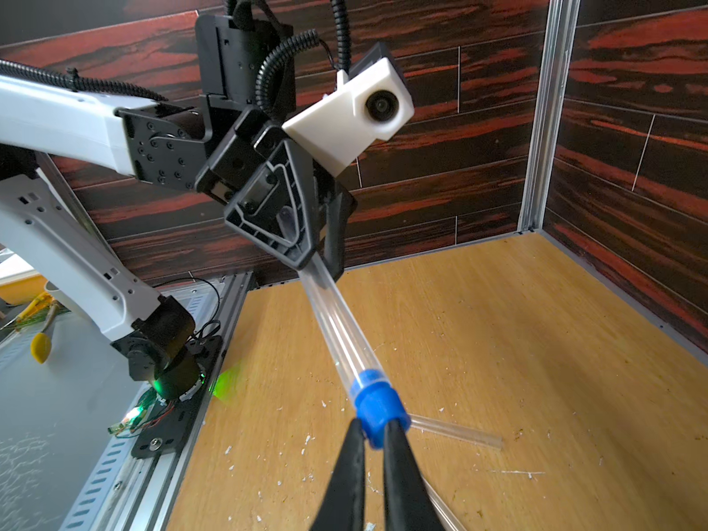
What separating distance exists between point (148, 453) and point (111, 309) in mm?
192

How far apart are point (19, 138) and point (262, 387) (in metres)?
0.392

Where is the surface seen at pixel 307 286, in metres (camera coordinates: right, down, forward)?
(-0.024, 0.010, 0.155)

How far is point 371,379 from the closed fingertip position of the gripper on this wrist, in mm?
15

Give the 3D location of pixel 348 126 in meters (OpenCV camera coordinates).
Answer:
(-0.003, -0.086, 0.197)

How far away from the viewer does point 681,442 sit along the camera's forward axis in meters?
0.313

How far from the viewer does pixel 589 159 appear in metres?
0.521

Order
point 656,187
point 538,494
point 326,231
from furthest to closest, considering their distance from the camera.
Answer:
point 656,187, point 538,494, point 326,231

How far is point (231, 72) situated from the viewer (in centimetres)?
22.7

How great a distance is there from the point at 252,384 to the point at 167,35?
1.936 ft

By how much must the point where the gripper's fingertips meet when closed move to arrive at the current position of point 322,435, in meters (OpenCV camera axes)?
(-0.047, 0.165, 0.312)

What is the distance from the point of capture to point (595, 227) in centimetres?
53.5

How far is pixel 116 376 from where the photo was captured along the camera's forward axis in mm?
580

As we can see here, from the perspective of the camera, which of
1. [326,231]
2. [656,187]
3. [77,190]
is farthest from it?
[77,190]

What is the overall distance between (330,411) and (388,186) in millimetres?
472

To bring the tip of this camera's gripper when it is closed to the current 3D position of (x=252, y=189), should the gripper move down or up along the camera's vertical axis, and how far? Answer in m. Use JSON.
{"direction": "up", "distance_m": 0.096}

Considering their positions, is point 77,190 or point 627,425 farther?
point 77,190

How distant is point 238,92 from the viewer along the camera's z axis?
232mm

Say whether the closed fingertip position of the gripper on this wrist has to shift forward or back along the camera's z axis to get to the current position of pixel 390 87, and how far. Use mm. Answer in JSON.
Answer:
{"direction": "forward", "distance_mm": 85}

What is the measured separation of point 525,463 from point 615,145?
1.559 feet

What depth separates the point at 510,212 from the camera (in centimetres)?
74.9

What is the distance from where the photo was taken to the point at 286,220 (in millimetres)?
188

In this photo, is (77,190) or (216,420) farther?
(77,190)

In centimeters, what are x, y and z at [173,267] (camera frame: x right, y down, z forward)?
(-45.8, 0.4, 77.9)

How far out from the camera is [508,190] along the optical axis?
2.363 ft

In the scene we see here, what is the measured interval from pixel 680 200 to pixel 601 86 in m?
0.217

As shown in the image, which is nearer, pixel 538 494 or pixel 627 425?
pixel 538 494
